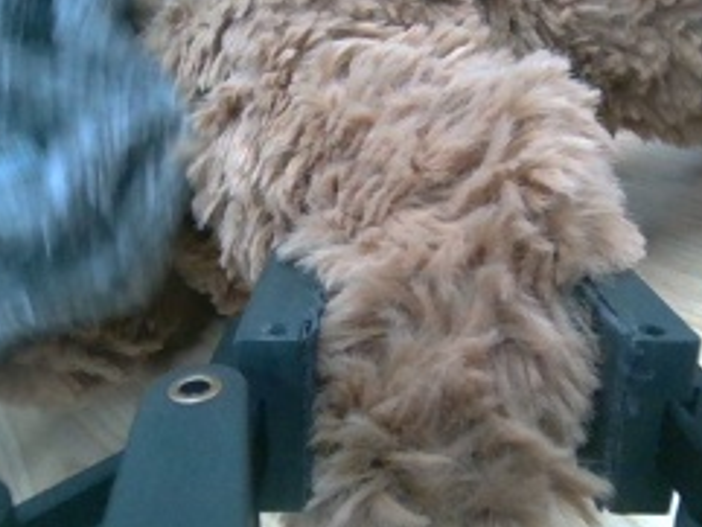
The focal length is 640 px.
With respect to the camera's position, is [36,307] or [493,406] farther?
[36,307]

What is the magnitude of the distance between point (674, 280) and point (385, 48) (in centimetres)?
11.2

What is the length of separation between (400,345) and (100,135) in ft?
0.310

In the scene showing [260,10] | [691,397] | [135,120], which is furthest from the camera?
[135,120]

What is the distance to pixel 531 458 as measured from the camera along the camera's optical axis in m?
0.071

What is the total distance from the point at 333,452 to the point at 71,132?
10.1cm

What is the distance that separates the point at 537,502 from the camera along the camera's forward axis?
0.071 metres

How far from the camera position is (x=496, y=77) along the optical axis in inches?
3.39

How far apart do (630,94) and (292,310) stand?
10.0 cm

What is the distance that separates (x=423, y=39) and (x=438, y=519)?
0.066m

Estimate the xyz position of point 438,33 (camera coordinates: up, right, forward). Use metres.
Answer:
(0.034, 0.013, 0.093)

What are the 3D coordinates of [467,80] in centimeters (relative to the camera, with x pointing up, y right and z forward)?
(2.5, 1.6, 8.6)

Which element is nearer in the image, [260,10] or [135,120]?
[260,10]

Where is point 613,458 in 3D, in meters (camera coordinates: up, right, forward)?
(-0.023, 0.031, 0.073)

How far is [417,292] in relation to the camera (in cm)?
7.6

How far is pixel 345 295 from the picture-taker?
0.255 ft

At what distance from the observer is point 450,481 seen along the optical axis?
0.072 m

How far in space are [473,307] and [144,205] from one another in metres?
0.092

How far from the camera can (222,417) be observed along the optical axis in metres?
0.064

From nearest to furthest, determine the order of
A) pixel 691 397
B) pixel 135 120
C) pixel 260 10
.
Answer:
pixel 691 397 < pixel 260 10 < pixel 135 120

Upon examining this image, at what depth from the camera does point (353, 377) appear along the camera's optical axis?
0.075 metres

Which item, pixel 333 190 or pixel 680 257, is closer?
pixel 333 190

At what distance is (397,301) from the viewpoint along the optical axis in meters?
0.076
